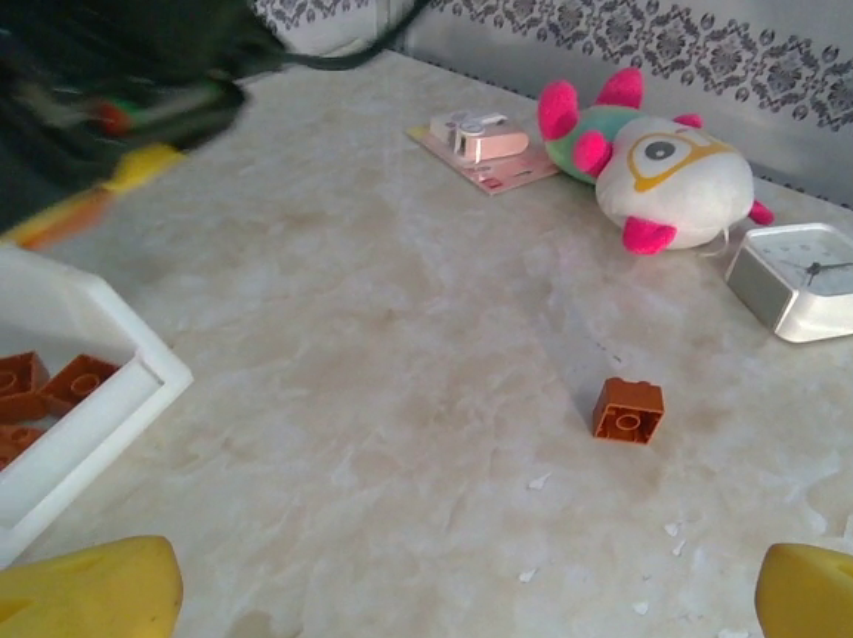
1. If the white clock @ (x=810, y=276) were turned to face toward the pink-and-teal plush toy @ (x=652, y=154), which way would it face in the image, left or right?
left
2. If the white clock @ (x=810, y=276) were removed, would the number of items to the right of the gripper, from the camera's view, go down?
yes
